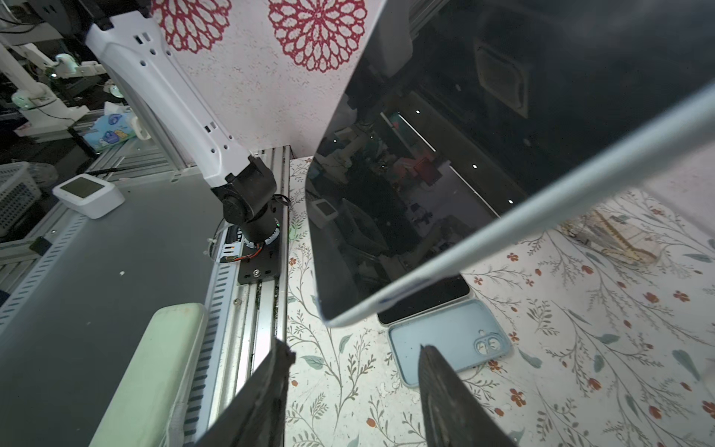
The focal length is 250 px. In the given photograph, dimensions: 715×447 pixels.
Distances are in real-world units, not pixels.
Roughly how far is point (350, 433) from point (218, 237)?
39.5cm

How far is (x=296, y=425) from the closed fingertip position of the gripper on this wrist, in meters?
0.276

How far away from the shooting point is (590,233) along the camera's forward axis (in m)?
0.402

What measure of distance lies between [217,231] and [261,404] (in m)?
0.510

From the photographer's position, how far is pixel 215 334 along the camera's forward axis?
0.370m

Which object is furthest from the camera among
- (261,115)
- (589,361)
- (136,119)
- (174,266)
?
(136,119)

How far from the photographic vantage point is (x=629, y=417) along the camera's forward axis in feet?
0.900

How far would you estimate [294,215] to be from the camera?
525 millimetres

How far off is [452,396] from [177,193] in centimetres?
71.3

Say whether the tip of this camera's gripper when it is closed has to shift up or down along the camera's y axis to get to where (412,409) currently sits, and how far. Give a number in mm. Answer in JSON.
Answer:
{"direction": "down", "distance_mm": 162}

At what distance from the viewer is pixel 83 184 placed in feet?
1.921

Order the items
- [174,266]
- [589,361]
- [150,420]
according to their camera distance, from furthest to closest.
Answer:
[174,266] > [589,361] > [150,420]

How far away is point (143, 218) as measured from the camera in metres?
0.557

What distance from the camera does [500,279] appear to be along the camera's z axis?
1.289ft

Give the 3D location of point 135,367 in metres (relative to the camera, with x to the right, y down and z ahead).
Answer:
(-0.272, 0.174, 0.308)

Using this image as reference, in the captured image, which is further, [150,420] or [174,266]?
[174,266]

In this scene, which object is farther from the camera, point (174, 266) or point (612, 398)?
point (174, 266)

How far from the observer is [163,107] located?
308 millimetres

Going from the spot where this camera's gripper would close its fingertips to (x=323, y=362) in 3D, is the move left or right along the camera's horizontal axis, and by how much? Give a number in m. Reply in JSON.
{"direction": "left", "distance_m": 0.042}

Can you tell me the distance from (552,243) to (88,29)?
26.59 inches

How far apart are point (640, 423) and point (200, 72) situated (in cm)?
88.6

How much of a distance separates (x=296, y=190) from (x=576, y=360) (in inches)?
21.30

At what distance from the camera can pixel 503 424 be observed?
279mm

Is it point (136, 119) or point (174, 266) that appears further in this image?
point (136, 119)

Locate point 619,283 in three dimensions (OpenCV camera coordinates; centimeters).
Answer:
(39.5, 9.4, 37.4)

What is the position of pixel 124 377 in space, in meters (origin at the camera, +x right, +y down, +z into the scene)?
(-0.280, 0.182, 0.302)

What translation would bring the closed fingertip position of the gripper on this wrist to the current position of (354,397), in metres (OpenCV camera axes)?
(0.000, 0.157, 0.213)
